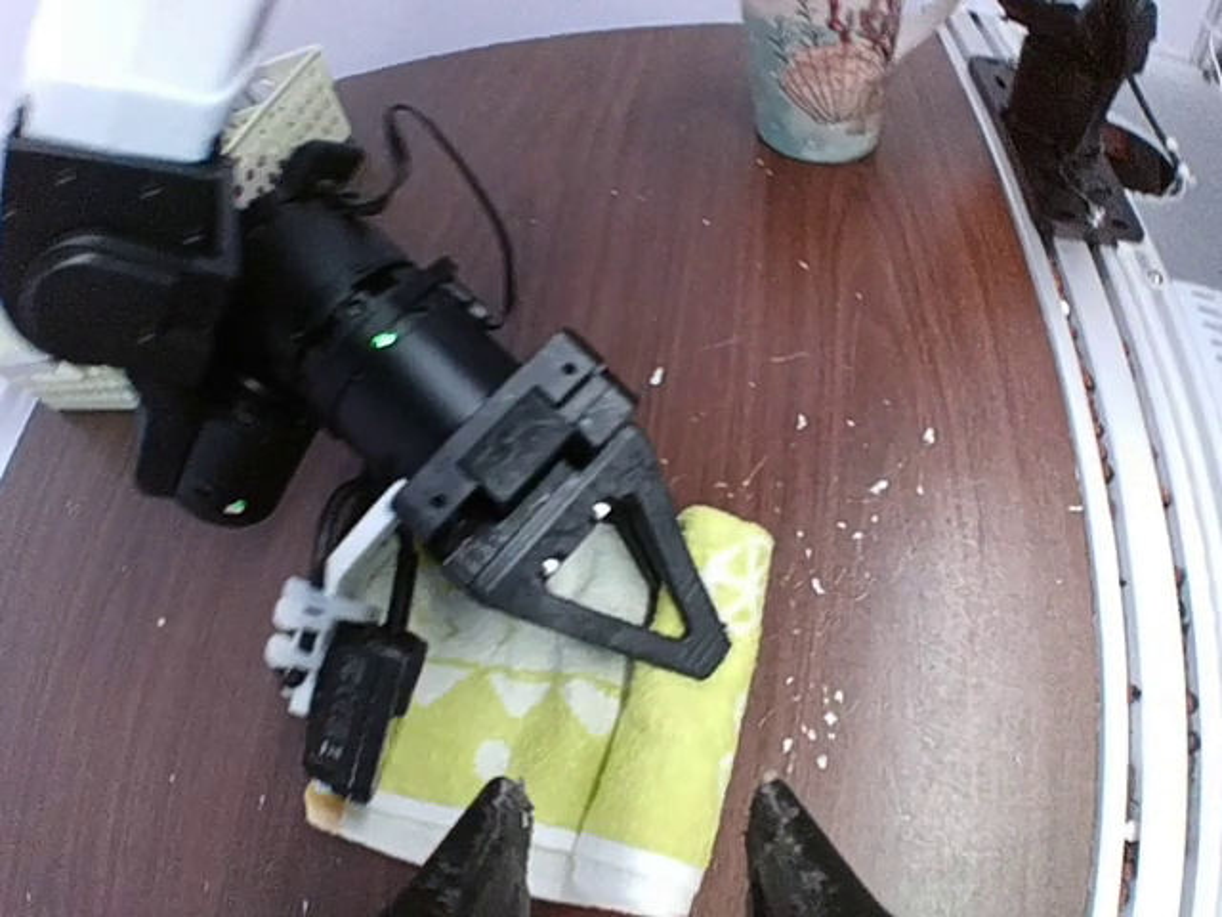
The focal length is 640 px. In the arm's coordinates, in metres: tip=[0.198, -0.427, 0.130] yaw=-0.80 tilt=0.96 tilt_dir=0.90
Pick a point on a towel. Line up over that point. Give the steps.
Towel: pixel (621, 749)
Where the gripper would land: (687, 812)
Gap right in the image ≈ -0.020 m
Gap up in the image ≈ 0.020 m
Image right, in the arm's axes = (cos(yaw), sin(yaw)) = (cos(-0.80), sin(-0.80)) = (0.697, -0.717)
Image up, in the arm's axes = (-sin(yaw), cos(yaw)) = (0.717, 0.697)
Move = gap right × image right + gap up × image up = -0.020 × (0.697, -0.717) + 0.020 × (0.717, 0.697) = (0.000, 0.028) m
Goal = tip + move = (0.198, -0.427) + (0.000, 0.028) = (0.198, -0.399) m
Distance to move = √(0.000² + 0.028²) = 0.028 m
Lined up before the move (within 0.02 m)? 0.028 ≥ 0.02, so no
